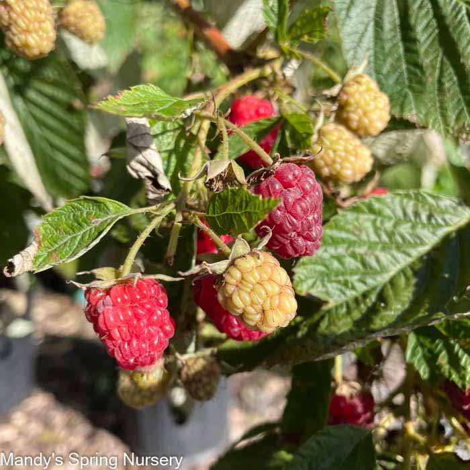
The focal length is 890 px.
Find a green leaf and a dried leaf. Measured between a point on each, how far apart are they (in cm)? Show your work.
Green leaf: pixel (72, 230), depth: about 20.7 cm
Dried leaf: pixel (146, 160), depth: about 22.6 cm
Difference across the image: about 2.3 cm
Depth difference = 22.6 - 20.7 = 1.9 cm
Distance = sqrt(difference across the image^2 + depth difference^2) = sqrt(2.3^2 + 1.9^2) = 3.0 cm
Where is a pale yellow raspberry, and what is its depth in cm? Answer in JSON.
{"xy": [258, 292], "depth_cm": 19.8}
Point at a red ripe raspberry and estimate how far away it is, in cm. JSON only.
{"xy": [293, 211], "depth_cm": 20.7}
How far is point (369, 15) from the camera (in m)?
0.273
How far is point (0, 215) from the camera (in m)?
0.306
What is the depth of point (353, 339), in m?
0.230
